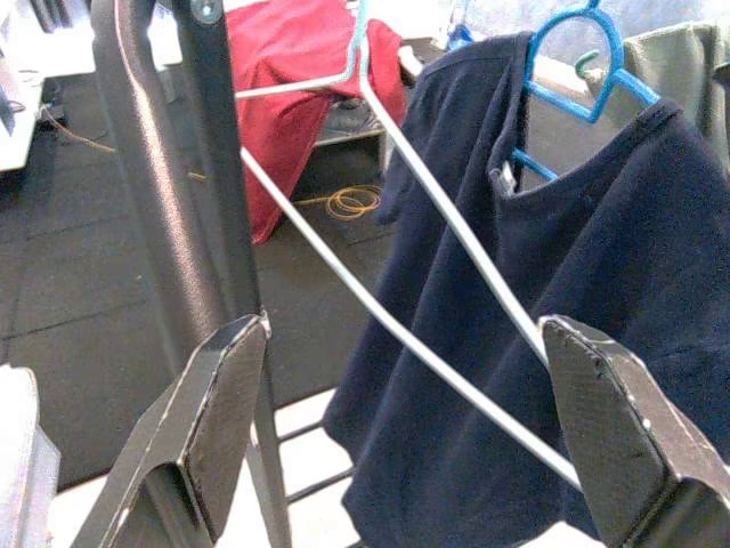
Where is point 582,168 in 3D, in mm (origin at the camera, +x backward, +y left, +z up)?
(-282, -131, 63)

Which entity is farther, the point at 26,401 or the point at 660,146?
the point at 26,401

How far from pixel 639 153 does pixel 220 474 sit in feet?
0.886

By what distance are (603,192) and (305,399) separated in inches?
27.25

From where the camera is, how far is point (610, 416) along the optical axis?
0.257 feet

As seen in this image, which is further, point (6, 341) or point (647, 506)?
point (6, 341)

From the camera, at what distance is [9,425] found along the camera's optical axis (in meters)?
0.532

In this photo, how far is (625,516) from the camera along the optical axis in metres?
0.074

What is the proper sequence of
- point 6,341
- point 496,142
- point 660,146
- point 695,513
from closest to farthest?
1. point 695,513
2. point 660,146
3. point 496,142
4. point 6,341

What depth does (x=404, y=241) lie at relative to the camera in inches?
17.59

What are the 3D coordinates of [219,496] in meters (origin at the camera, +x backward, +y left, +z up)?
(-0.078, 0.025, -0.038)

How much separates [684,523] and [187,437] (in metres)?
0.074

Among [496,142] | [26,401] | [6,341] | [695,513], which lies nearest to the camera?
[695,513]

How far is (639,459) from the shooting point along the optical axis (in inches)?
2.79

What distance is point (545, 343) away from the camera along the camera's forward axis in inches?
4.36

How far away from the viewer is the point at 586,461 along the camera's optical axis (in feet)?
0.291

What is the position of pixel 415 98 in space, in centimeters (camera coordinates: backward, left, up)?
(-42.6, -4.4, 15.9)

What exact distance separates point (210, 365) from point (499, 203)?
28.8 cm

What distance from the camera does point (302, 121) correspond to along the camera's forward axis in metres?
1.070

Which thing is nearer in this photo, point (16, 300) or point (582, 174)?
point (582, 174)

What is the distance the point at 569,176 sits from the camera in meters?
0.289

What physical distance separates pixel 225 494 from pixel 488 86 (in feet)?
1.173
